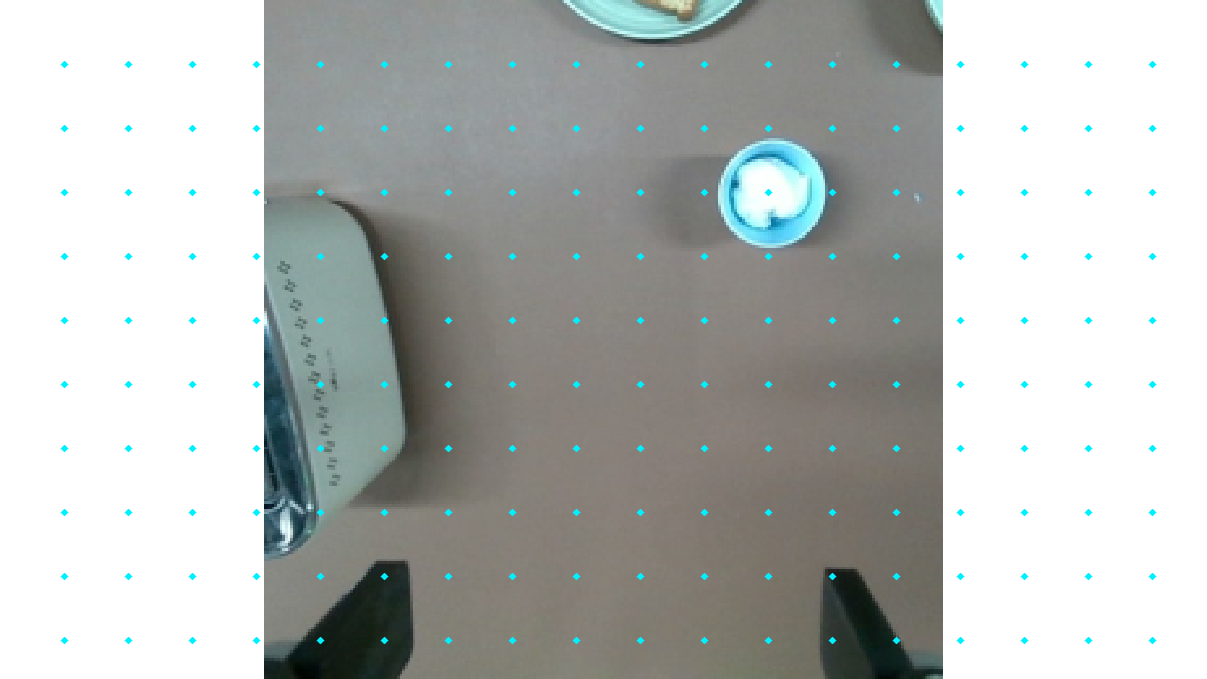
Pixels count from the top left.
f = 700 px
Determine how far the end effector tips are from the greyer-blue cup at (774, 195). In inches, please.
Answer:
16.8
